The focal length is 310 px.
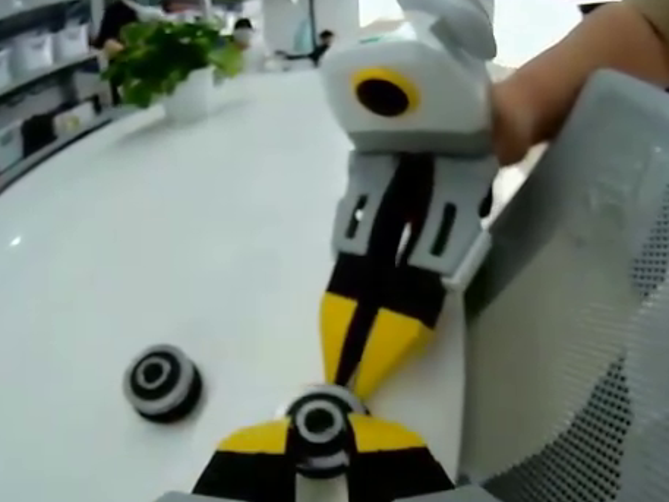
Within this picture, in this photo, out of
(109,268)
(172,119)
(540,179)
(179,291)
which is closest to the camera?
(540,179)

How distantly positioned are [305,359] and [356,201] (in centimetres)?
9.1

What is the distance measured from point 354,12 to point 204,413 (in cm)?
573.9

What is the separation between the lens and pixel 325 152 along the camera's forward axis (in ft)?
1.347

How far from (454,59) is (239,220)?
0.235 m

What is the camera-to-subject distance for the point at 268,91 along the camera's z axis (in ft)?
3.010

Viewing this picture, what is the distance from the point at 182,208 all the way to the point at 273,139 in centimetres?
22.4

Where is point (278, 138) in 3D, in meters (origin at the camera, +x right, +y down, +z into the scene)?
(-0.087, -0.184, 0.477)

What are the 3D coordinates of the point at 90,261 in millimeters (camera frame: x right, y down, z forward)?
(-242, 5, 240)

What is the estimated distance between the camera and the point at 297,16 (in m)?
4.135

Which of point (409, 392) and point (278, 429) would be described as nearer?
point (278, 429)

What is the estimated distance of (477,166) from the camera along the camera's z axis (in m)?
0.129

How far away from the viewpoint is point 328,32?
13.593 ft

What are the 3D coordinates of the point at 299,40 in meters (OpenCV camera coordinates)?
(-0.196, -1.367, 1.667)

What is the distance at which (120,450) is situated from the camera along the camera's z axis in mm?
111

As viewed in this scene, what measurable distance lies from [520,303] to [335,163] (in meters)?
0.275

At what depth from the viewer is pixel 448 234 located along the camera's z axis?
0.135m

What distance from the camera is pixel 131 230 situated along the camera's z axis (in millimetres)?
279

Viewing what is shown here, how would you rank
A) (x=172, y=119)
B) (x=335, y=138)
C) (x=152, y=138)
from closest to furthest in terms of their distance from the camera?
(x=335, y=138)
(x=152, y=138)
(x=172, y=119)

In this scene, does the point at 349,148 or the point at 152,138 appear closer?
the point at 349,148

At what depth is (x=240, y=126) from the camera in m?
0.560

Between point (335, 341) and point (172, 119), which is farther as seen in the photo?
point (172, 119)

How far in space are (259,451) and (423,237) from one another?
0.108m
